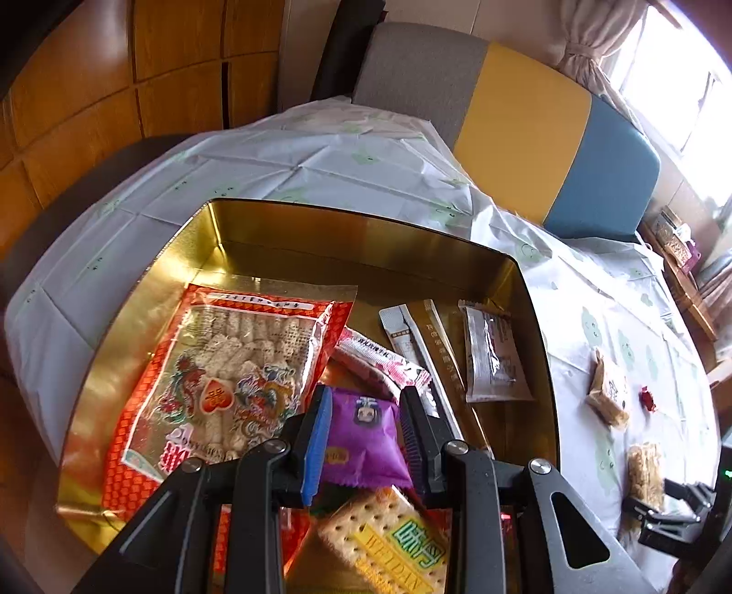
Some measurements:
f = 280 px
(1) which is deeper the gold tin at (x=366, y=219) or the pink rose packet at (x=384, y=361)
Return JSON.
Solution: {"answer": "gold tin"}
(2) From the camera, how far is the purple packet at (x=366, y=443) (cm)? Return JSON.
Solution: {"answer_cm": 13}
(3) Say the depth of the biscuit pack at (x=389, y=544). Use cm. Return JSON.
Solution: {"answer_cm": 11}
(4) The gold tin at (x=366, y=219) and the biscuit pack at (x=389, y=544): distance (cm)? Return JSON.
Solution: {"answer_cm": 22}
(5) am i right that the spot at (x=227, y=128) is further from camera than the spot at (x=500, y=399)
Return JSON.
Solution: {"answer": true}
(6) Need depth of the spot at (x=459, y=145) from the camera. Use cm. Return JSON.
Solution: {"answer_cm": 72}
